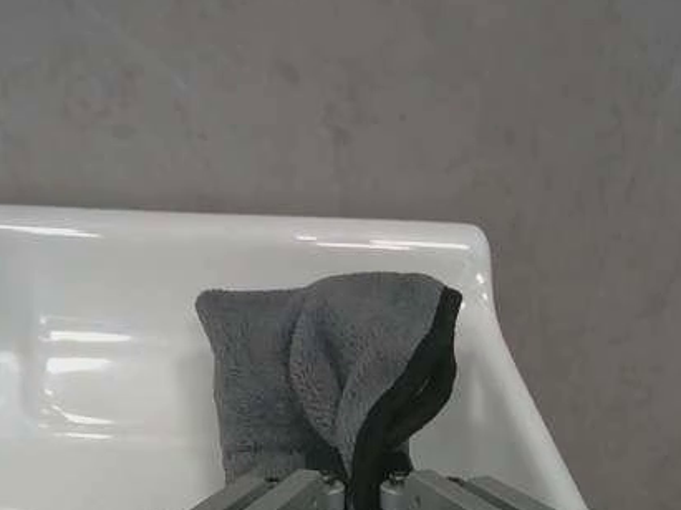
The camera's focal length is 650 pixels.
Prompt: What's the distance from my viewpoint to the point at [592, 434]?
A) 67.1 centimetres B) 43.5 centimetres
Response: B

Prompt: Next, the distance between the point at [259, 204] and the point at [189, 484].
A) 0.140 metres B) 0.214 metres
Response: A

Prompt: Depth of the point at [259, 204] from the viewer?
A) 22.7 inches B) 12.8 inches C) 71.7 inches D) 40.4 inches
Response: B

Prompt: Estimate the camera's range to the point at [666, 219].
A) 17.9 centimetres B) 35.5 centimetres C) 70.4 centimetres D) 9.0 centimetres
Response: B

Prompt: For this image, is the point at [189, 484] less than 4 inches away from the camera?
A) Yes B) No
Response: B

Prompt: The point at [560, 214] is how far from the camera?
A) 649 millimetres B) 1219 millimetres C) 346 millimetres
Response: C

